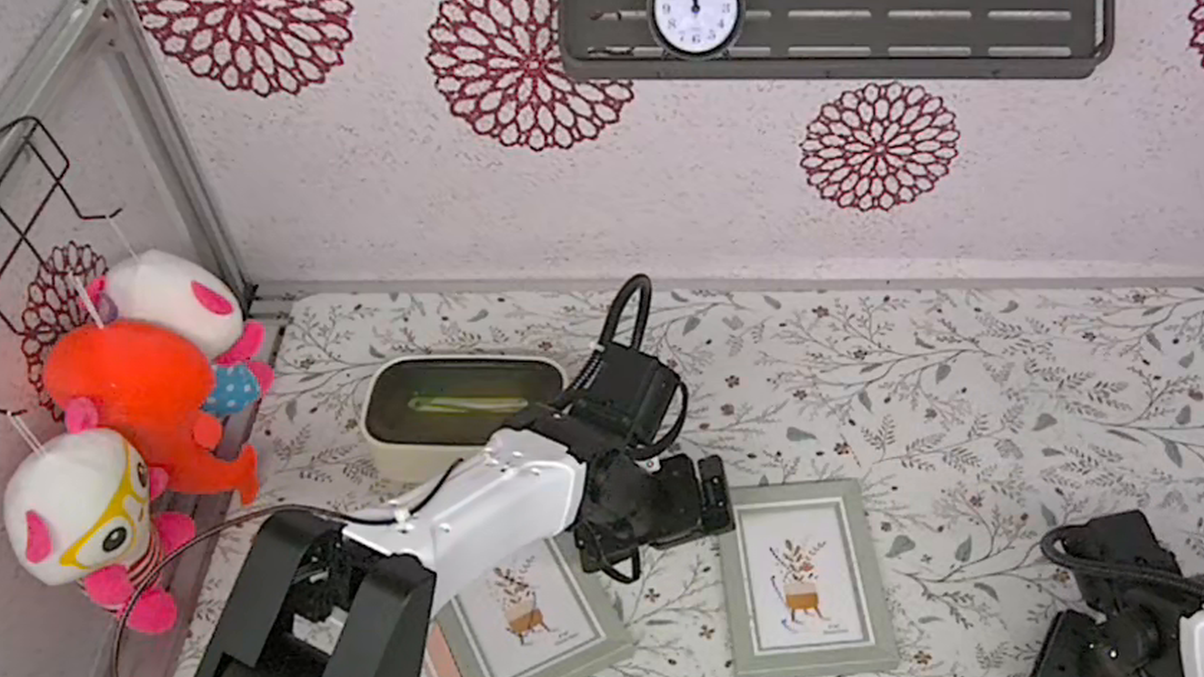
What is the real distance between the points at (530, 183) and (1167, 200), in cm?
71.2
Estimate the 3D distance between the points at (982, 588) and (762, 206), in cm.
48.7
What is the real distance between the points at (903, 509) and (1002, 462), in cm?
12.3
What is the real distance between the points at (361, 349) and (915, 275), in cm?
64.8
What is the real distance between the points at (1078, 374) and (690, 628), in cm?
52.2
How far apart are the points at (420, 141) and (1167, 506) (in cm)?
84.9
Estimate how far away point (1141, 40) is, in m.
1.049
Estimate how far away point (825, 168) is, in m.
1.171
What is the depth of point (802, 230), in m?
1.234
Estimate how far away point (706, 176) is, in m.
1.171
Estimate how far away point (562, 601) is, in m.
0.975
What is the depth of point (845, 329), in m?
1.209
